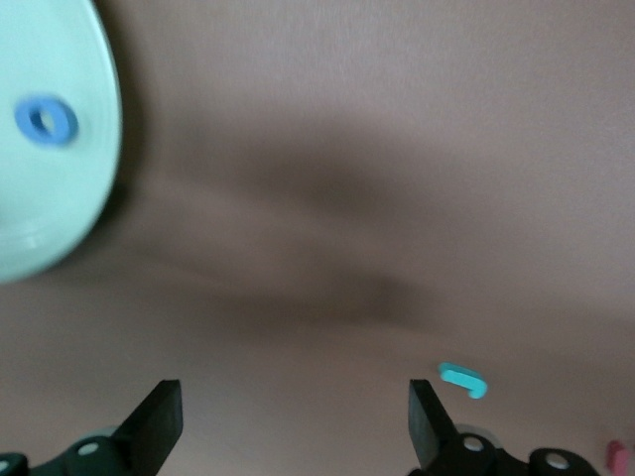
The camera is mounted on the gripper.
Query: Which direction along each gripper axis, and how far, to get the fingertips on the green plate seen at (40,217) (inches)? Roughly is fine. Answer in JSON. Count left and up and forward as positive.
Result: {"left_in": 5, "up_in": 3, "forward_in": 2}
